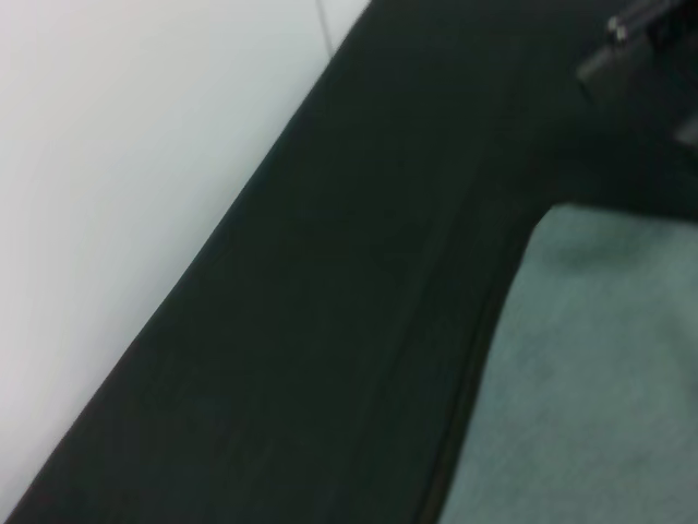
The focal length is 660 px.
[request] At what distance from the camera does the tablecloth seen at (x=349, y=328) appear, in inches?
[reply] It's about 13.8 inches away.
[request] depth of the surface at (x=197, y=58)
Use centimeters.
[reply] 36.5 centimeters, roughly.
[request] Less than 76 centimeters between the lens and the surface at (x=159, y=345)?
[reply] Yes
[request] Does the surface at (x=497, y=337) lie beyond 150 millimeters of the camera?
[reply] Yes
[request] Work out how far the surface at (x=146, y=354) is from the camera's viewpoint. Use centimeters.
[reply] About 36.6 centimeters.
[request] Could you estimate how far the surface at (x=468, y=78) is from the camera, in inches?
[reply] About 17.8 inches.
